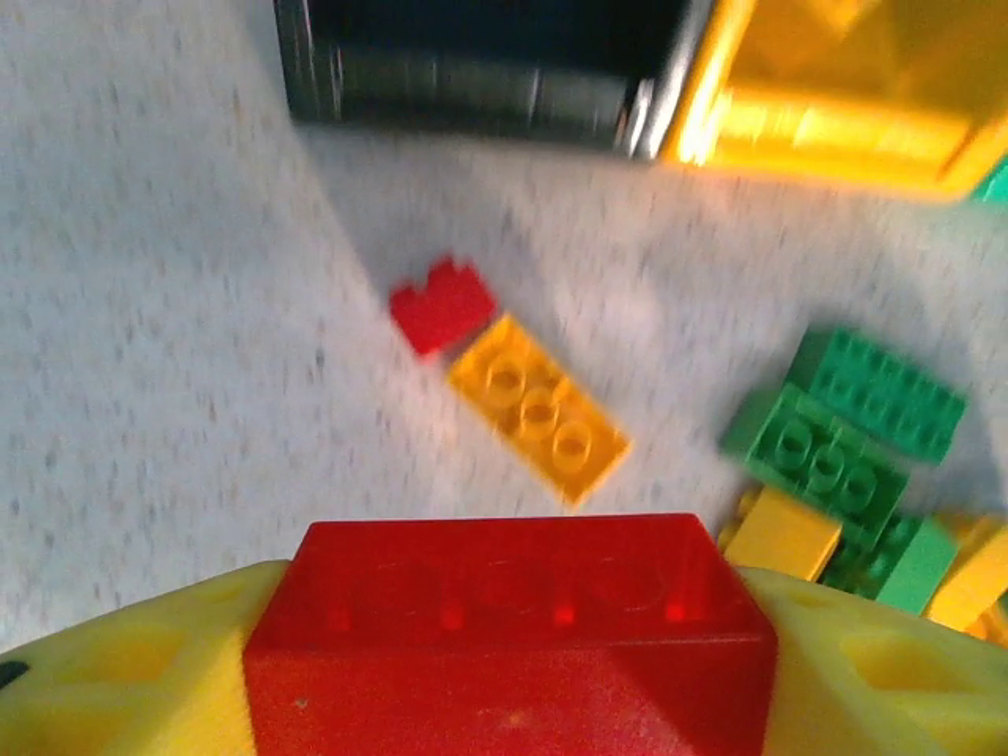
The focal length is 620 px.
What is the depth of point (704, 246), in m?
0.242
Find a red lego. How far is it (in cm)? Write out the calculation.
Pixel: (558, 633)
Edge pixels: (252, 635), (774, 635)
Size in the image = 774 - 252 = 522 px
Actual size ~ 6.0 cm
Distance = focal length * actual size / size in the image = 620 * 6.0 / 522 = 7.1 cm
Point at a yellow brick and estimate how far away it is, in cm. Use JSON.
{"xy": [974, 583], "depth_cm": 22.4}
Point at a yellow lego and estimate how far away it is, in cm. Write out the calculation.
Pixel: (509, 378)
Edge pixels: (474, 344), (603, 475)
Size in the image = sqrt((603 - 474)**2 + (475 - 344)**2) = 184 px
Actual size ~ 6.3 cm
Distance = focal length * actual size / size in the image = 620 * 6.3 / 184 = 21.2 cm
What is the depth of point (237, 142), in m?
0.215
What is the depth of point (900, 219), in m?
0.255
